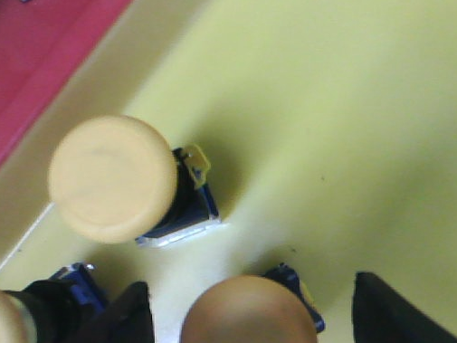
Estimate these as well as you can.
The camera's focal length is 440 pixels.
Query: Is the breadth of the yellow button located at (112, 177) smaller than 1.7 cm?
a) Yes
b) No
Result: b)
Query: In terms of distance to the camera, which is greater: the yellow button located at (112, 177) or the yellow tray?
a) the yellow button
b) the yellow tray
Result: b)
